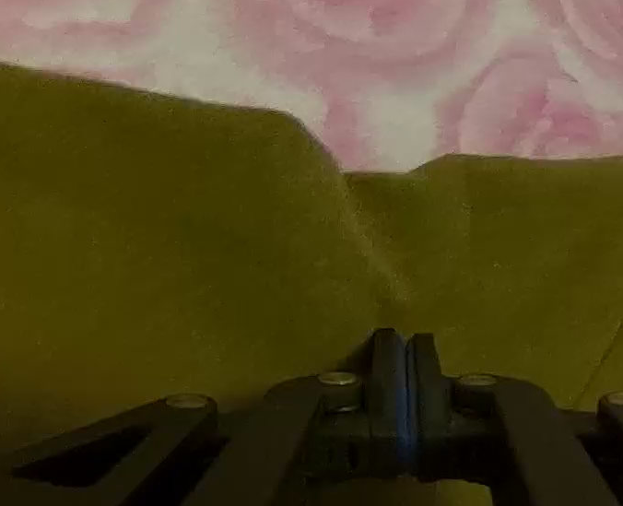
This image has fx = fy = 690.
* **the point at (x=321, y=227) distance from lens (millimetres):** 162
* **farthest of the point at (x=183, y=375) and the point at (x=84, y=24):** point at (x=84, y=24)
* **extra depth of the point at (x=452, y=6) over the point at (x=69, y=349) (millimetres):** 83
